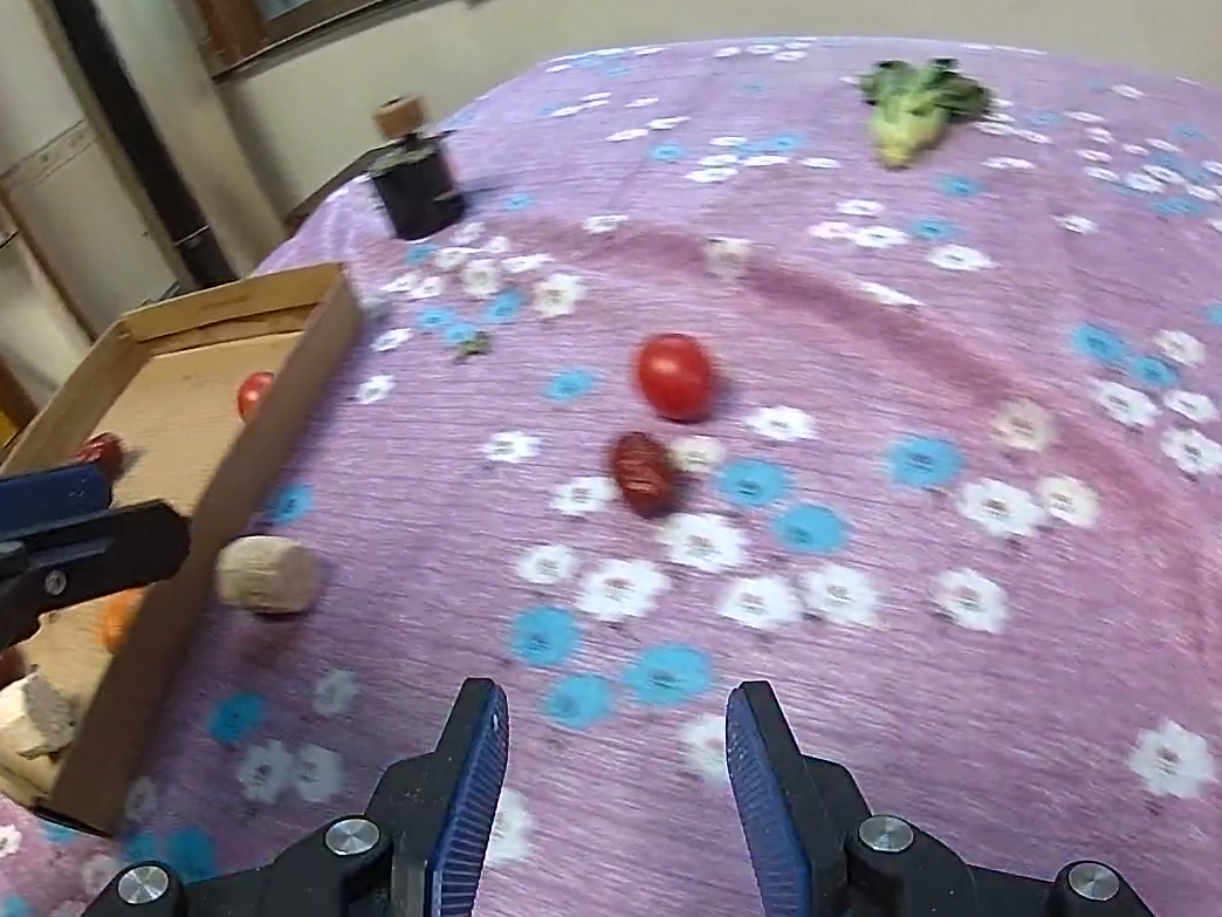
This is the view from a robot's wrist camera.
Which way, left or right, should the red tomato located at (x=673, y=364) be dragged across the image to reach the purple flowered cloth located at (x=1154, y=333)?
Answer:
right
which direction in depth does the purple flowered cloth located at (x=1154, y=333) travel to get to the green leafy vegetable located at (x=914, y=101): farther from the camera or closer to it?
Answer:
farther
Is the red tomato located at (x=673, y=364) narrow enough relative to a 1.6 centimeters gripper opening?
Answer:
No
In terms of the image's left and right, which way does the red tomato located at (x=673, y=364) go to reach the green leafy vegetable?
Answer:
right
